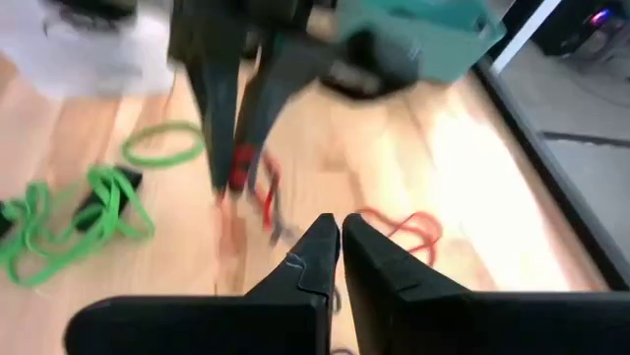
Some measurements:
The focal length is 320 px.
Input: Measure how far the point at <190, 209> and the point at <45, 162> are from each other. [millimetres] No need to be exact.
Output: About 115 mm.
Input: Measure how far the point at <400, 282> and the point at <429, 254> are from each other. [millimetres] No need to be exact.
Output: About 235 mm.
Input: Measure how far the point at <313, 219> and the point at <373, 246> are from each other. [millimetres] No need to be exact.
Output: About 192 mm.
